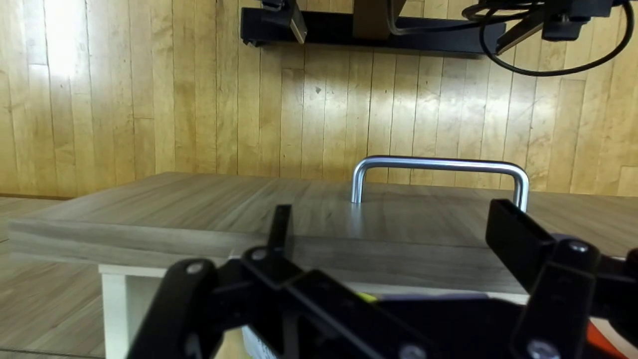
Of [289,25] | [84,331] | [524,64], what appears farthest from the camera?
[524,64]

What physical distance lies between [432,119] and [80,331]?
831 mm

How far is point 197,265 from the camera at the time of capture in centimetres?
10.9

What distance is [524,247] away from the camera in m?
0.133

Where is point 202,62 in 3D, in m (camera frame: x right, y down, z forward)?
(-0.307, -0.303, 0.941)

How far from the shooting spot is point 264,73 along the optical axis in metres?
0.938

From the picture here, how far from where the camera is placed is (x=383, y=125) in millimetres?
945

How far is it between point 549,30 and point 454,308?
248mm

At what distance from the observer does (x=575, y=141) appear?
36.28 inches

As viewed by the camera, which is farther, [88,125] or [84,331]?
[88,125]

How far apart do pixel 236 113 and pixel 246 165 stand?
14.0 centimetres

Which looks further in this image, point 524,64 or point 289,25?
point 524,64

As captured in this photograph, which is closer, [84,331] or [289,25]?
[289,25]

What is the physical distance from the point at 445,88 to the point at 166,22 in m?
0.727

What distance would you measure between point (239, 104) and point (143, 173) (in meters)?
0.327

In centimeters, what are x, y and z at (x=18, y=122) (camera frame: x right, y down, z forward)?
(-82.7, -15.6, 99.8)

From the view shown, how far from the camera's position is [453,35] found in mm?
810

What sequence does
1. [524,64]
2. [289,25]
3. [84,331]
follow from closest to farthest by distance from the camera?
[289,25]
[84,331]
[524,64]

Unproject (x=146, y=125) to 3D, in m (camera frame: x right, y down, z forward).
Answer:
(-0.465, -0.145, 0.974)

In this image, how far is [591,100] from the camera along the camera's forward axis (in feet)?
2.964

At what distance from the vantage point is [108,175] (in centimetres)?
100.0

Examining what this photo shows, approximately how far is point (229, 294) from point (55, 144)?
44.68 inches

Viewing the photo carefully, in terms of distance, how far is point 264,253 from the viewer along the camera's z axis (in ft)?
0.385
